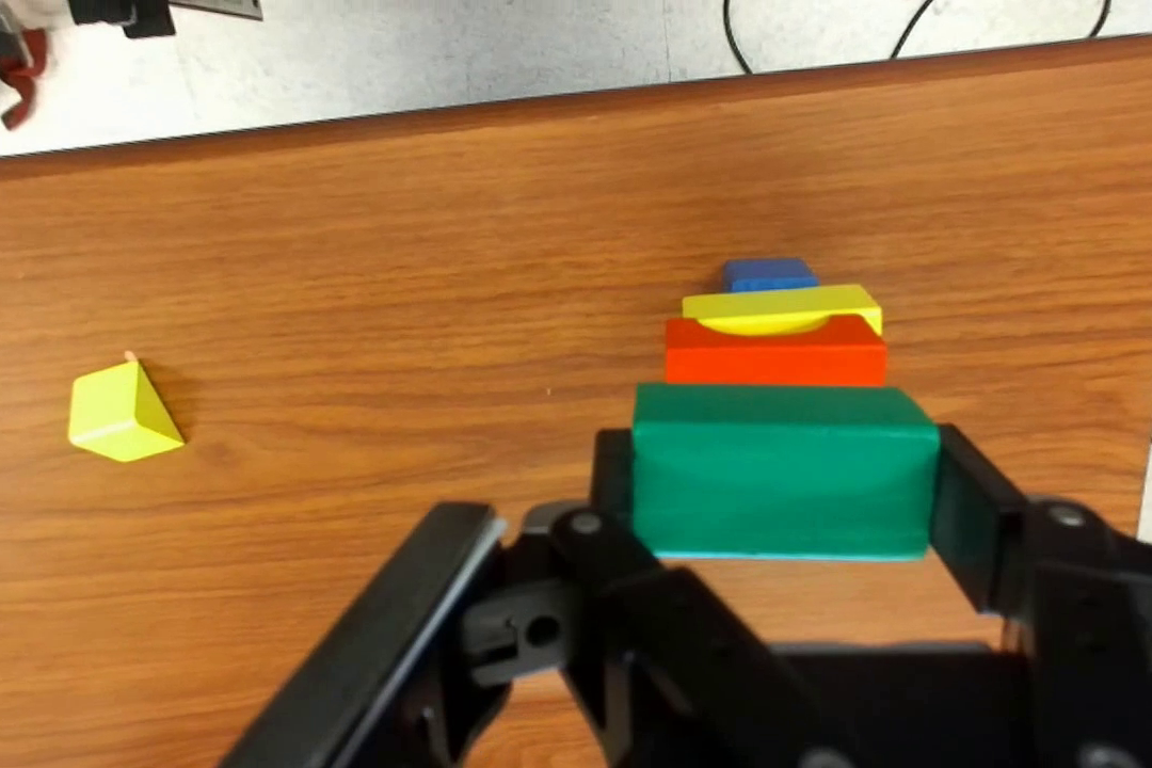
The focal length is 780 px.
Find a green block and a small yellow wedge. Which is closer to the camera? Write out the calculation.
Green block: pixel (784, 485), depth ≈ 15.3 cm
Small yellow wedge: pixel (116, 415), depth ≈ 30.2 cm
Comparison: 15.3 < 30.2
Answer: green block
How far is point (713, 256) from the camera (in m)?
0.299
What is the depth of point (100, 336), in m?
0.311
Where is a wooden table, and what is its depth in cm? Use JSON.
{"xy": [395, 267], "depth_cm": 29.9}
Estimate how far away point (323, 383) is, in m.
0.317
